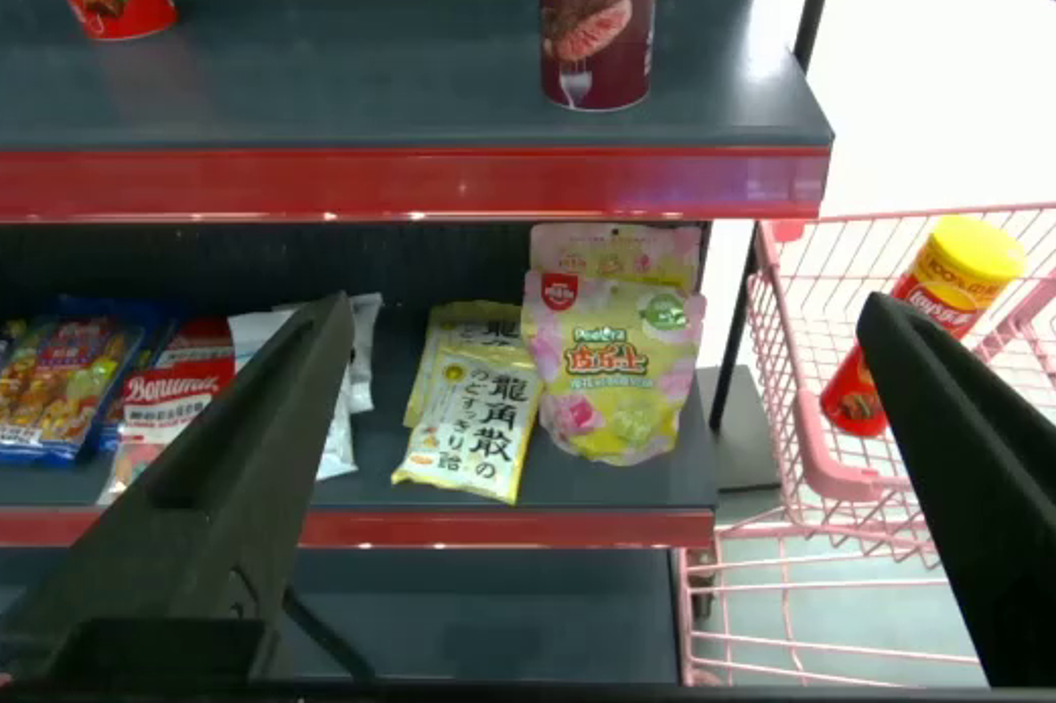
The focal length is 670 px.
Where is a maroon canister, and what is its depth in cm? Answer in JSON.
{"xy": [596, 5], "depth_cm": 34.4}
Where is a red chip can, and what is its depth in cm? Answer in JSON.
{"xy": [122, 5], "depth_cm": 46.8}
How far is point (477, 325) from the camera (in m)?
0.820
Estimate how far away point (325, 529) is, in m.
0.689
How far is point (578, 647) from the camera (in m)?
0.954
